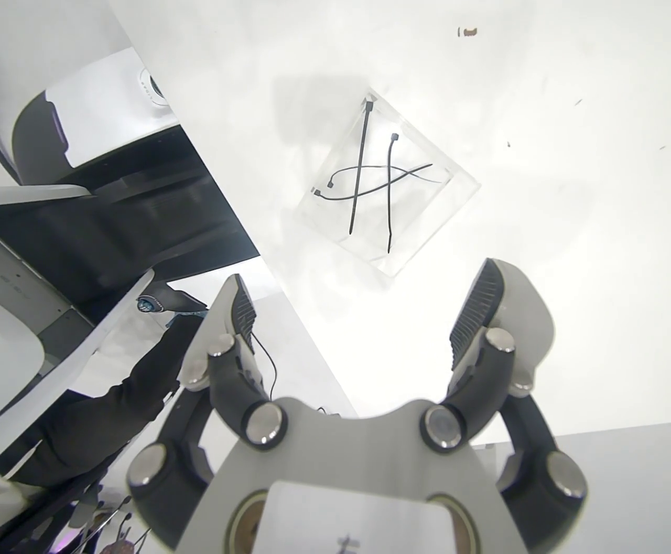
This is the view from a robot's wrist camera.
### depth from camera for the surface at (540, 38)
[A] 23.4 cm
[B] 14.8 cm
B

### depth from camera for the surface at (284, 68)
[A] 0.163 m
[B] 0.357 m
A

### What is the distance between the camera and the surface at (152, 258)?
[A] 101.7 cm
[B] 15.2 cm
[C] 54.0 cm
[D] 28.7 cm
C

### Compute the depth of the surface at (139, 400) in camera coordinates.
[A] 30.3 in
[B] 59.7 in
A

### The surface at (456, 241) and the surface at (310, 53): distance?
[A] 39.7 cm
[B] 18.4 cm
B

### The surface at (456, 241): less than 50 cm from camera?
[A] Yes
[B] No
A

